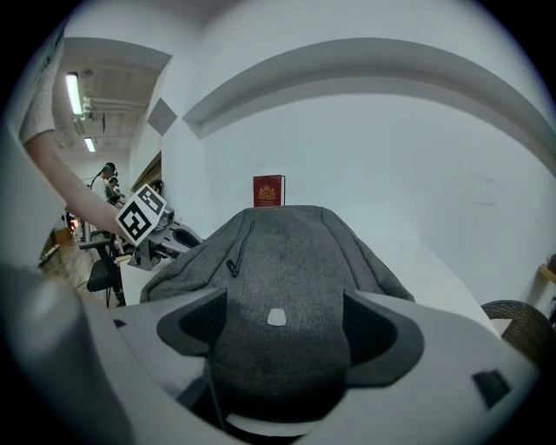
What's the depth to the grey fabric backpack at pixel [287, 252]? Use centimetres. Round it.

22 centimetres

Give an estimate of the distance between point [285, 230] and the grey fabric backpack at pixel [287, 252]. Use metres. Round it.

0.06 metres

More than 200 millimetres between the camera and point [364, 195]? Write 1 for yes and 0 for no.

1

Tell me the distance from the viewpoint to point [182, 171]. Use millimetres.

769 millimetres

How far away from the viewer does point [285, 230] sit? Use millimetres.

265 millimetres

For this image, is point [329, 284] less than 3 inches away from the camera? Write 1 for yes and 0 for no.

0

